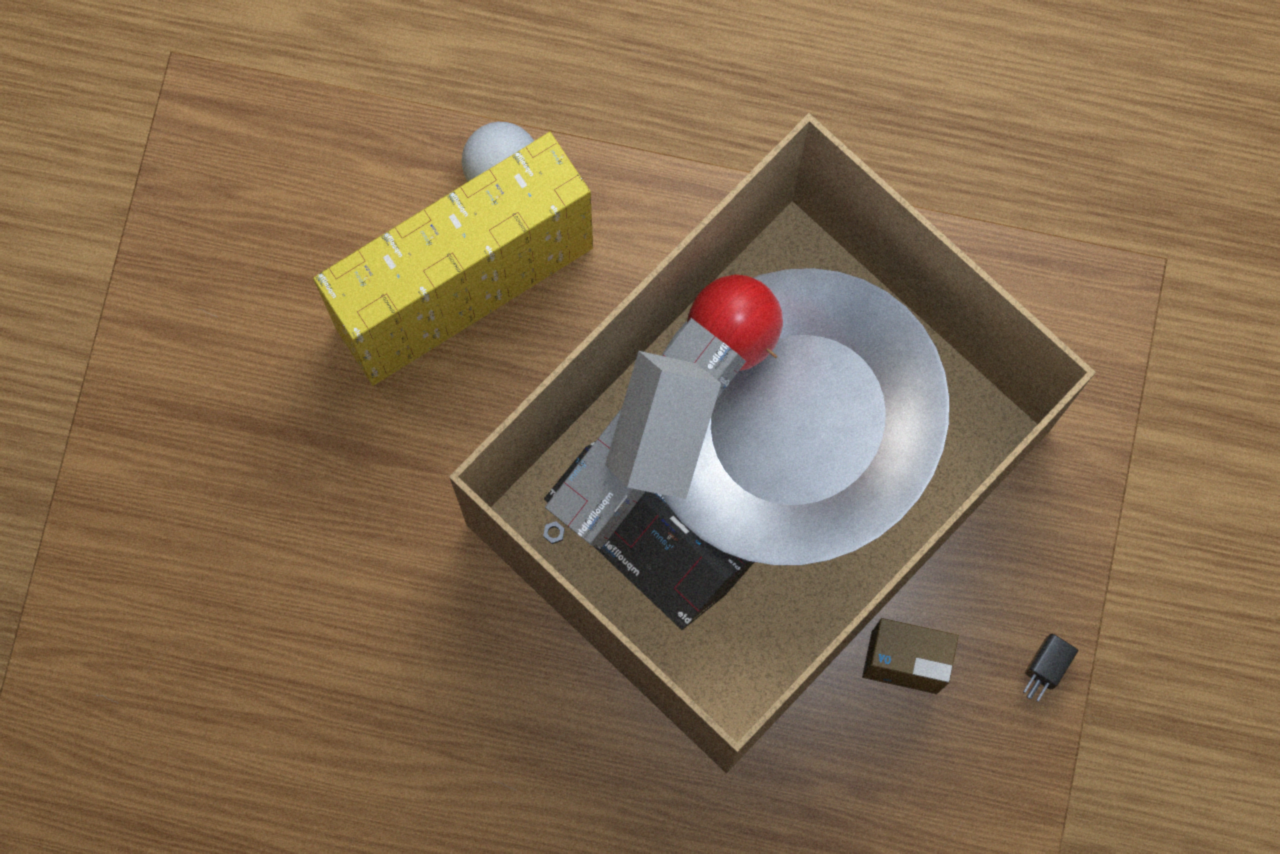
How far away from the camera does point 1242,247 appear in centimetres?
312.7

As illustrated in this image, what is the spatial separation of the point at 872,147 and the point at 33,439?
1053mm

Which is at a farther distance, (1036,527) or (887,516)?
(1036,527)

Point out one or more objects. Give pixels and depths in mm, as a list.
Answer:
- plate (821, 427): 2108 mm
- block (662, 425): 1981 mm

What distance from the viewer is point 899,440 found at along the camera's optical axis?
2.083m

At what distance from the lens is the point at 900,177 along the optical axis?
314.2 cm

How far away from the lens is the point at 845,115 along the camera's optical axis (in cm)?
315.8

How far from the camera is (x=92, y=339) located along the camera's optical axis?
309.7 cm

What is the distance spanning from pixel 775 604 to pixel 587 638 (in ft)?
0.525

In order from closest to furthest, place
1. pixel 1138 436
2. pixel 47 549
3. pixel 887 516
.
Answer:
pixel 887 516, pixel 47 549, pixel 1138 436

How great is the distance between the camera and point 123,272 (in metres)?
2.245

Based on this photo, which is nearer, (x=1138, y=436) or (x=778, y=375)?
(x=778, y=375)

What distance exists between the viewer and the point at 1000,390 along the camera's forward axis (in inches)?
87.52

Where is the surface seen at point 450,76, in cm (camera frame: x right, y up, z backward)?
(-22.9, 42.3, -316.6)

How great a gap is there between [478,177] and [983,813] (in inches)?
26.11

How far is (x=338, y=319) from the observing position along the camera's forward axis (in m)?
2.080

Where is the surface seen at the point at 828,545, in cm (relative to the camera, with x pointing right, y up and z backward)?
(14.8, -9.3, -206.5)

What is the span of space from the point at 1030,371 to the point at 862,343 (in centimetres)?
13.7
